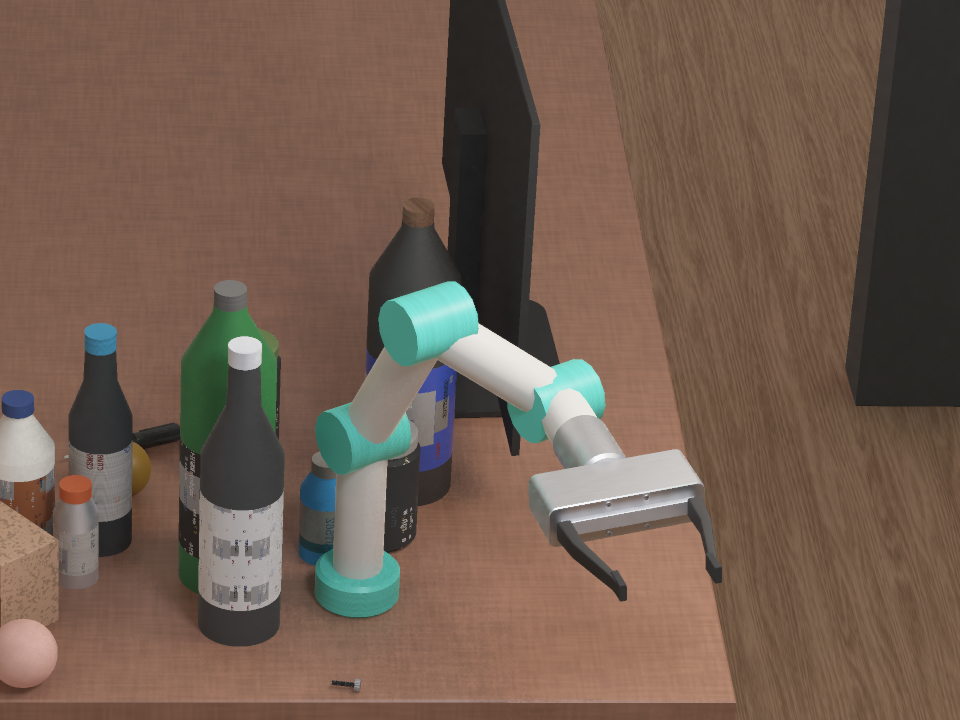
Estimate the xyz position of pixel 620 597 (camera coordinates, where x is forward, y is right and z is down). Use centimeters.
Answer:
(339.8, 11.6, 19.7)

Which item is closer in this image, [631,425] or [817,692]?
[631,425]

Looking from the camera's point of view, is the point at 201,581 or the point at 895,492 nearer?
the point at 201,581

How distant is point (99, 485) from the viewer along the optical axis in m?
3.844

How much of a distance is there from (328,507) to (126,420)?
20.6 cm

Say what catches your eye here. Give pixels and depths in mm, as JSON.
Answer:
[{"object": "ball", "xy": [26, 653], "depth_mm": 3663}]

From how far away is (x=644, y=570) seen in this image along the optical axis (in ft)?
12.832

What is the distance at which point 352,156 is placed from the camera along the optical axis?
458.6 cm

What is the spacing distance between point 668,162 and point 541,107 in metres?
1.285

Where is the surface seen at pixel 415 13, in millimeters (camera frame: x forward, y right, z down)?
(4897, -77, -413)

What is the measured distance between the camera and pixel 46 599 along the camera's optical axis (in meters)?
3.769

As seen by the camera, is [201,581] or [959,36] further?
[959,36]

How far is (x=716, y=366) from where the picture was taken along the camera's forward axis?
5494mm

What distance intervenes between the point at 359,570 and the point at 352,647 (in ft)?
0.246

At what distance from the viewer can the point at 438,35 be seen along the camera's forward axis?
4.851m

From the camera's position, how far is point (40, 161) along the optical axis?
4.541m

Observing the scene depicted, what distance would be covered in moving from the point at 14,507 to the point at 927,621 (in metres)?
1.553

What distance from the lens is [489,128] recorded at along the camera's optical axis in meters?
4.041
